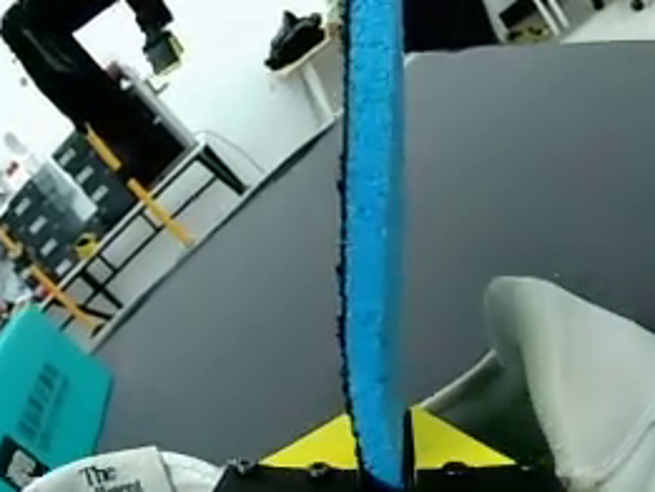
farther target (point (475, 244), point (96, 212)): point (96, 212)
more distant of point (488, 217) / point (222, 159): point (222, 159)
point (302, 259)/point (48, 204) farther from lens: point (48, 204)
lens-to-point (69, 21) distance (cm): 38.6
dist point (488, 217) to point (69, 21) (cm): 38.0
